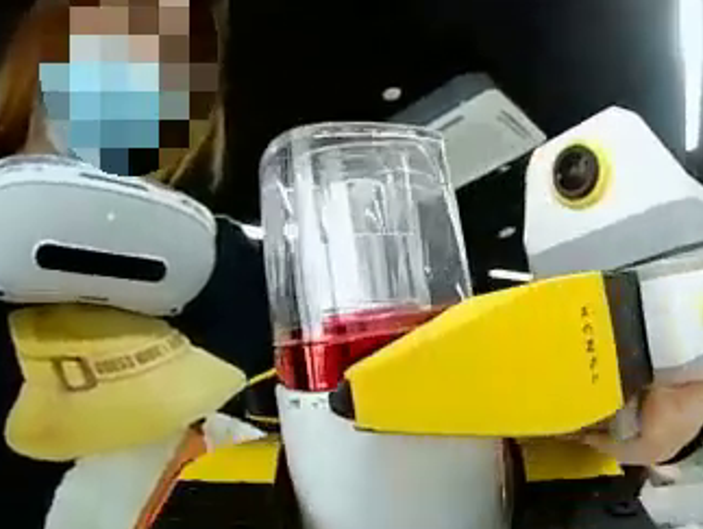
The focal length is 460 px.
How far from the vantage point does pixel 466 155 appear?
9.747 ft

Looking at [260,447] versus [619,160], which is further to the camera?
[619,160]

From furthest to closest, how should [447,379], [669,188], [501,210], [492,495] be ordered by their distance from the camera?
[501,210] → [669,188] → [492,495] → [447,379]

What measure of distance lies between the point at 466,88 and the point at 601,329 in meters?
2.639

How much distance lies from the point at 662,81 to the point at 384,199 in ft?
12.032

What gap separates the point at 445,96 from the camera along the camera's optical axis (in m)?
2.532

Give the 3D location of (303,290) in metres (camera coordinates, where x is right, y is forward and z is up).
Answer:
(-0.009, 0.089, -0.005)

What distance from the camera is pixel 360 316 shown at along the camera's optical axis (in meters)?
0.086

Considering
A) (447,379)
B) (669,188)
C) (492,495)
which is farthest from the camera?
(669,188)

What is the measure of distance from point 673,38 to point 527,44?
113.5cm

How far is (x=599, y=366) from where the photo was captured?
6.7 cm

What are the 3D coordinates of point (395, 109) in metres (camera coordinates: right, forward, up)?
(0.257, 2.714, 0.949)

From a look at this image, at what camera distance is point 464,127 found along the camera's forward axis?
2.650 m

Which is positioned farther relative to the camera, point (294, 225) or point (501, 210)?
point (501, 210)

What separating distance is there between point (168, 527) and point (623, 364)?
8.7 centimetres

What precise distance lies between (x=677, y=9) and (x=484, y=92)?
4.732 feet

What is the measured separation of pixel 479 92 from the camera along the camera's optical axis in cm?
236.7

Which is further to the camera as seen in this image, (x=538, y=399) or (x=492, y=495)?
(x=492, y=495)

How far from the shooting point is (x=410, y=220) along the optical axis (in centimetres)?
9.1

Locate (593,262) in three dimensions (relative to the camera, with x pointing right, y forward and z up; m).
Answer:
(0.085, 0.148, 0.000)

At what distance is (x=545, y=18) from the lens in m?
2.106

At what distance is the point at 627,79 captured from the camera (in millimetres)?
2627

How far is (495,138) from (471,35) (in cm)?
78.9
